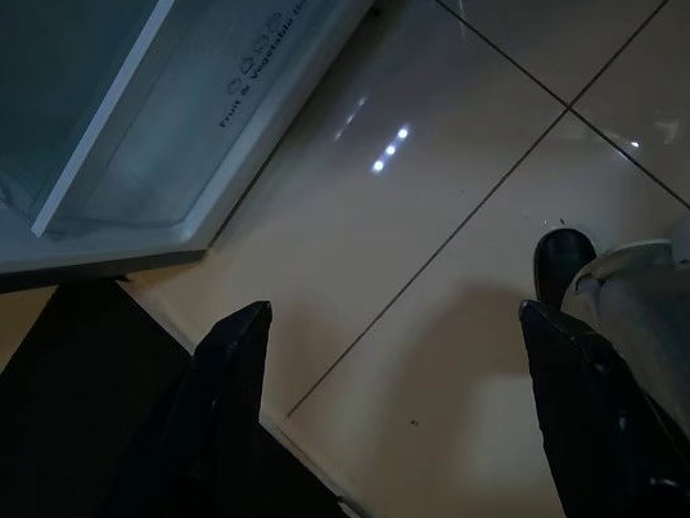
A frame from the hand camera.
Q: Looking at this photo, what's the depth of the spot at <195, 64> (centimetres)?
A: 43.0 cm
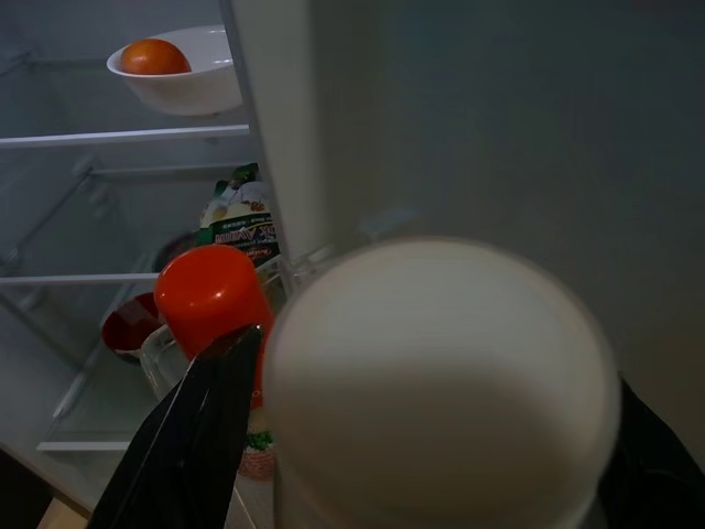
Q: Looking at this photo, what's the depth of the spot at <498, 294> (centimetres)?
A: 7.0 cm
